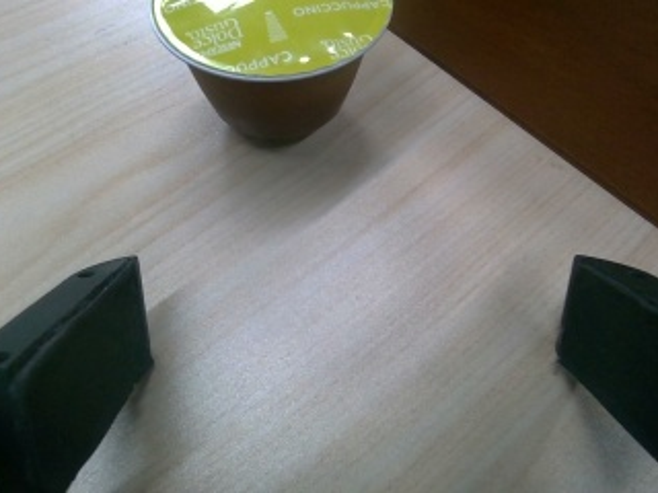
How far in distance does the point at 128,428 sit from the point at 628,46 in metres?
0.133

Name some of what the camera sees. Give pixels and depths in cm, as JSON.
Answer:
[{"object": "yellow cup", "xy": [276, 62], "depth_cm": 9.0}]

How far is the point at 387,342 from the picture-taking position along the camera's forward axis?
0.334ft

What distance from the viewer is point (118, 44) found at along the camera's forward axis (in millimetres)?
142

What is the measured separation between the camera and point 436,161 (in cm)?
12.6

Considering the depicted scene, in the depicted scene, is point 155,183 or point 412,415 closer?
point 412,415

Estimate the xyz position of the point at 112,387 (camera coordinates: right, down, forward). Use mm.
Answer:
(-37, 24, 73)

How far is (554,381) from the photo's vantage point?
0.099 m

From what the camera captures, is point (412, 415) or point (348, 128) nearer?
point (412, 415)

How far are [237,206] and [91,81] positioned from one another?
66 mm

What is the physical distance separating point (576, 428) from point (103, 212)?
0.398 ft

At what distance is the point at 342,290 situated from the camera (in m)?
0.107

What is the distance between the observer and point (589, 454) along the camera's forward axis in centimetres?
9.2

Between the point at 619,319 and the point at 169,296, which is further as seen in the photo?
the point at 169,296

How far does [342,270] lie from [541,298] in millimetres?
48

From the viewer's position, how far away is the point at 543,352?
0.334 ft

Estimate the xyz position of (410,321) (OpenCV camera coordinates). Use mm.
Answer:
(19, 17, 104)

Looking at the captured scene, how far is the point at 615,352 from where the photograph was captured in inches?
2.96
